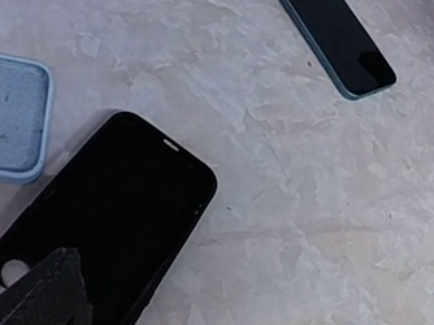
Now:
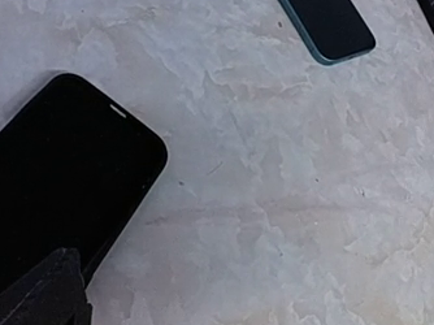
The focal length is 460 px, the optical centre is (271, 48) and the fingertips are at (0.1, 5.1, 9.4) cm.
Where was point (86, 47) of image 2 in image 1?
[137, 87]
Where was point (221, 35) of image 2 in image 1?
[257, 75]
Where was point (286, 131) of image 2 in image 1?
[319, 161]
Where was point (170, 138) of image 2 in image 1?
[218, 169]
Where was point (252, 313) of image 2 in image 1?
[295, 323]
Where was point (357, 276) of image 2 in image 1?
[388, 289]
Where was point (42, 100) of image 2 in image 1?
[102, 136]
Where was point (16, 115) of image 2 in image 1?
[80, 149]
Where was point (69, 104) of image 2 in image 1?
[127, 139]
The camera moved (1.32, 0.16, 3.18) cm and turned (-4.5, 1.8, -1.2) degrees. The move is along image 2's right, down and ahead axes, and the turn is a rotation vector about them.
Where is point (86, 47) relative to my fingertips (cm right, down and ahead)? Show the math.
Same point in image 1: (137, 87)
Lens distortion: too large to triangulate
Depth by eye ~ 25.5 cm
Right of the camera ~ -10.9 cm
Down from the camera ~ -0.1 cm
Offset = (right, down, depth) - fingertips = (-10.9, -0.1, 25.5) - (0.1, 5.1, 9.4) = (-11.0, -5.2, 16.1) cm
Between the fingers? no
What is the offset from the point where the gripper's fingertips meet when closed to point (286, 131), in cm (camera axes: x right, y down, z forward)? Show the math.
Same point in image 1: (319, 161)
Lens distortion: too large to triangulate
Depth by eye ~ 29.4 cm
Right of the camera = (x - centre x) * depth / focal length = (286 - 271) * 29.4 / 460 = 1.0 cm
Down from the camera = (y - centre y) * depth / focal length = (131 - 48) * 29.4 / 460 = 5.3 cm
Offset = (right, down, depth) - fingertips = (1.0, 5.3, 29.4) - (0.1, 5.1, 9.4) = (0.9, 0.2, 20.0) cm
Between the fingers? no
